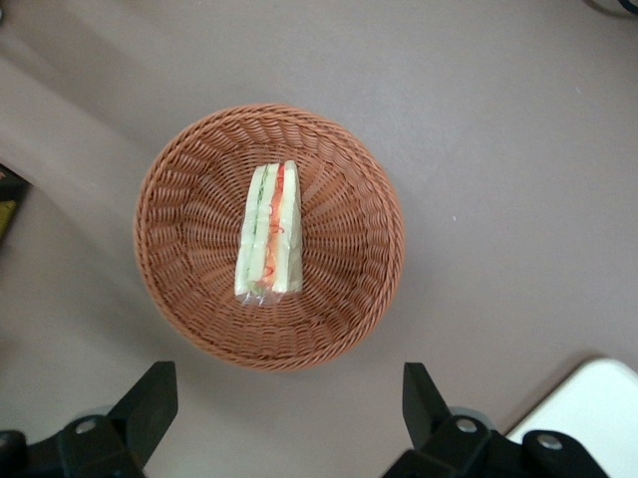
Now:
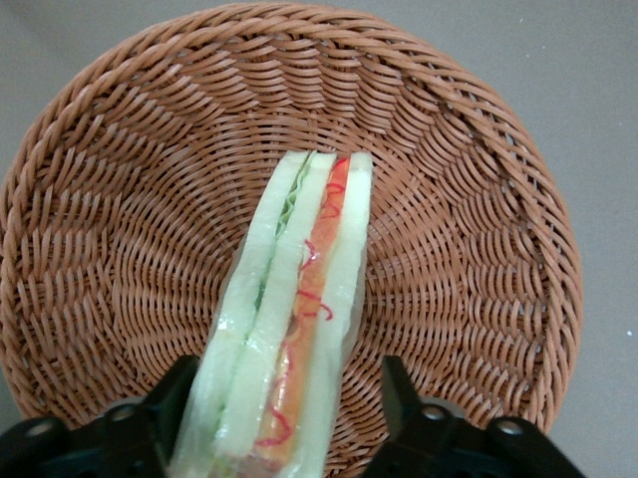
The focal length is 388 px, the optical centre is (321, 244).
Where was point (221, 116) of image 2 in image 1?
[222, 155]
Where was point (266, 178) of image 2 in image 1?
[250, 177]
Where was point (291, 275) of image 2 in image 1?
[266, 219]
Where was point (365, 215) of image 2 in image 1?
[293, 189]
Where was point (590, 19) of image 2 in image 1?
[389, 68]
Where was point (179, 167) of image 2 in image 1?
[207, 184]
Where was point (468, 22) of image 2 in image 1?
[331, 81]
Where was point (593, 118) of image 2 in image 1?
[405, 114]
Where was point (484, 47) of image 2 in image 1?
[342, 91]
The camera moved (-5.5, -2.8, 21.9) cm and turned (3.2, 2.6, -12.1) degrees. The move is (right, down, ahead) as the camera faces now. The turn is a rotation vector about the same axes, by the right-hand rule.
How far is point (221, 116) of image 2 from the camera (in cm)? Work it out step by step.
Same point in image 1: (222, 155)
Lens distortion: small
Without the rotation = (222, 155) rotated by (-3.2, -2.6, 12.1) degrees = (223, 156)
Disparity in y = 156 - 116 = 40 px
Pixels from centre = 156 - 244 = -88 px
Depth = (focal length × move down - pixels from centre × move ahead) / disparity = (388 × (-2.8) - (-88) × 21.9) / 40 = (-1086.4 - (-1927.2)) / 40 = 840.8 / 40 = 21.0 cm
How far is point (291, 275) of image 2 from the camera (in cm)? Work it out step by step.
Same point in image 1: (266, 219)
Lens distortion: small
Without the rotation = (266, 219) rotated by (-3.2, -2.6, 12.1) degrees = (252, 228)
Disparity in y = 228 - 275 = -47 px
Pixels from centre = 228 - 244 = -16 px
Depth = (focal length × move down - pixels from centre × move ahead) / disparity = (388 × (-2.8) - (-16) × 21.9) / (-47) = (-1086.4 - (-350.4)) / (-47) = -736 / (-47) = 15.7 cm
